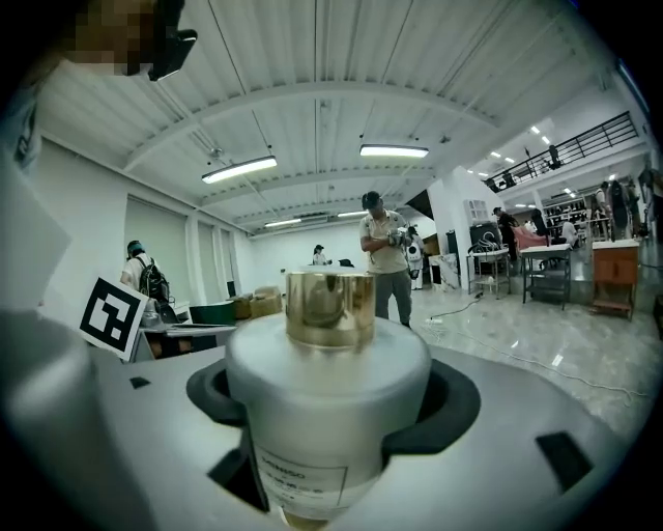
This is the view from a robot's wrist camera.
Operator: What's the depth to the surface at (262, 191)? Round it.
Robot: about 9 feet
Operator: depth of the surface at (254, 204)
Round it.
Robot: about 12 feet
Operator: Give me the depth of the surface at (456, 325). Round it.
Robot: about 5 feet
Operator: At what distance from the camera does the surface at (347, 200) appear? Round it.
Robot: about 15 feet
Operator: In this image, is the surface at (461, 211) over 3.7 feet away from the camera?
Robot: yes
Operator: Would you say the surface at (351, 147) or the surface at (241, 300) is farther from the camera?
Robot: the surface at (241, 300)
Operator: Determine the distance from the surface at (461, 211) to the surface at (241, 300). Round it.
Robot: about 18 feet
